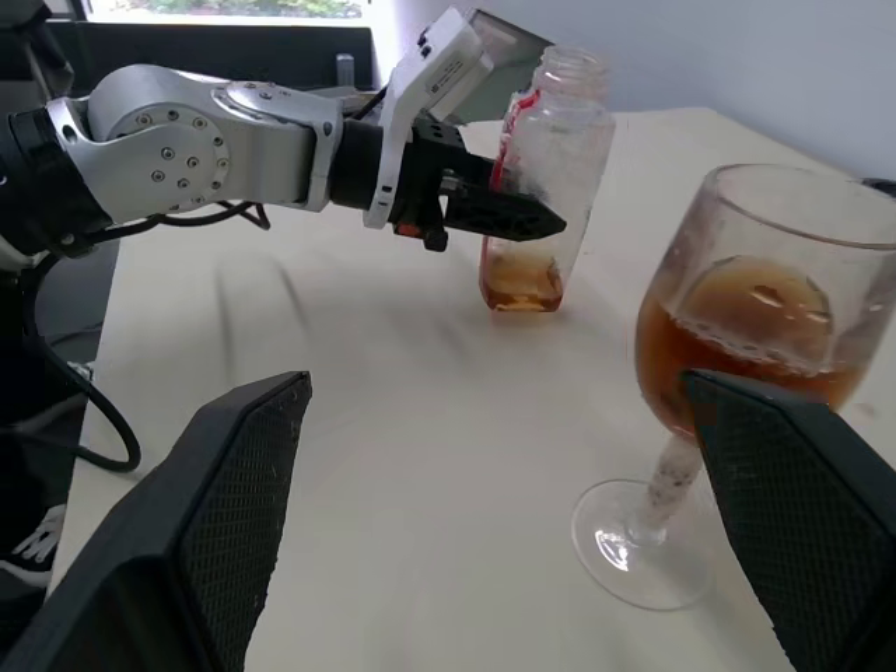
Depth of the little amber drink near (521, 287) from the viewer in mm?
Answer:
387 millimeters
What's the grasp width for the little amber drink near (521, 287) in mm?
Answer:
57 millimeters
